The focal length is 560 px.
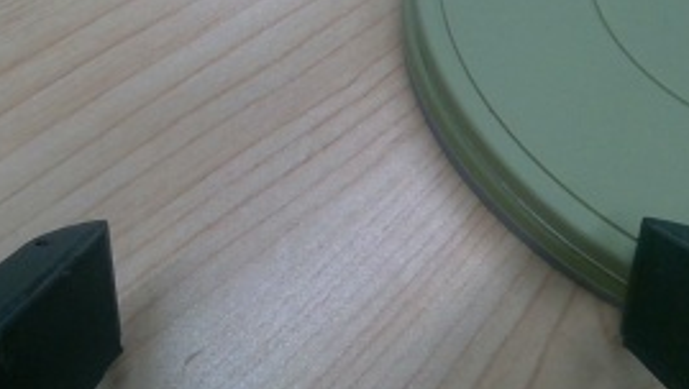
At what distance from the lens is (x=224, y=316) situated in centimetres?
10.6

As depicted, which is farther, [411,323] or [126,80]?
[126,80]

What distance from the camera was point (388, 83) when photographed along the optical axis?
136 millimetres

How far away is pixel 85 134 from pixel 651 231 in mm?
112

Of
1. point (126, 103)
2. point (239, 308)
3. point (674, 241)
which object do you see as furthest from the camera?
point (126, 103)

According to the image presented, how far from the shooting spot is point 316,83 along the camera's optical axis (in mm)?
134

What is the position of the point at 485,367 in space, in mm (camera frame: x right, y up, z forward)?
(26, -33, 106)

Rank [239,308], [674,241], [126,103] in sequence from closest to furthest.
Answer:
[674,241], [239,308], [126,103]

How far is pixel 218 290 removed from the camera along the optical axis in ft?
0.355

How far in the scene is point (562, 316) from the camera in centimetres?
11.2

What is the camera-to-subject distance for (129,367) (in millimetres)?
100

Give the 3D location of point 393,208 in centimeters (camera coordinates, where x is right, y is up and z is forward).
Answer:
(1.0, -0.3, 12.0)

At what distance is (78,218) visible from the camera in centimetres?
11.3

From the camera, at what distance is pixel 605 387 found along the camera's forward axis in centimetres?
10.6

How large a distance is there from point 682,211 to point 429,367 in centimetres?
5.2

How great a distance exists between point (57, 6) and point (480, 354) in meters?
0.131

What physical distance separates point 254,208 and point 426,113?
45 mm

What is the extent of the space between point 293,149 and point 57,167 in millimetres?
52

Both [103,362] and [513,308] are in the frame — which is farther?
[513,308]

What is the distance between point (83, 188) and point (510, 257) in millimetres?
92

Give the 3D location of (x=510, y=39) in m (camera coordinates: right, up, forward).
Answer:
(0.037, 0.034, 0.126)

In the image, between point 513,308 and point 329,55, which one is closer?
point 513,308

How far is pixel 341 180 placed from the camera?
122mm
